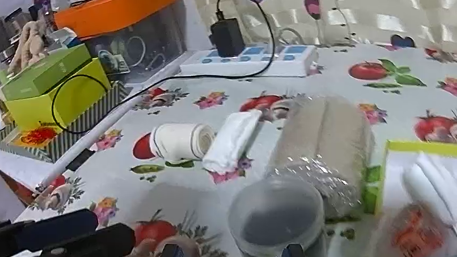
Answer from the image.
* **the white roll near (177, 143) grip opening:** 46 mm
* **viewer distance to the white roll near (177, 143):** 370 mm
* **depth of the white cloth near (232, 139):** 374 mm
